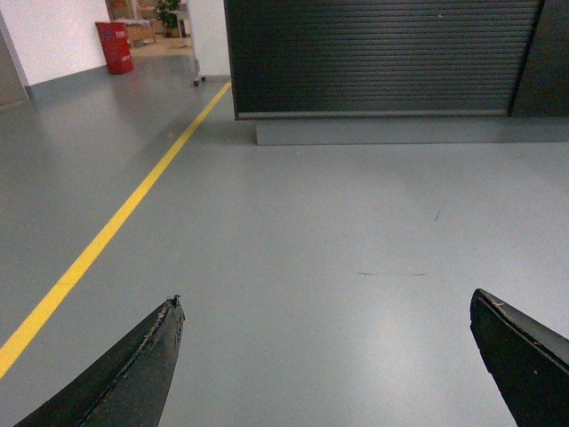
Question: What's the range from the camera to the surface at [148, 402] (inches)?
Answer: 3 inches.

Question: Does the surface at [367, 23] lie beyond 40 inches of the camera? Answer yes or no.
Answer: Yes.

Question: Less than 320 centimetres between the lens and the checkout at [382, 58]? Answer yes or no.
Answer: Yes.

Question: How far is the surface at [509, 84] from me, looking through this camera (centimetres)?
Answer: 168 centimetres.

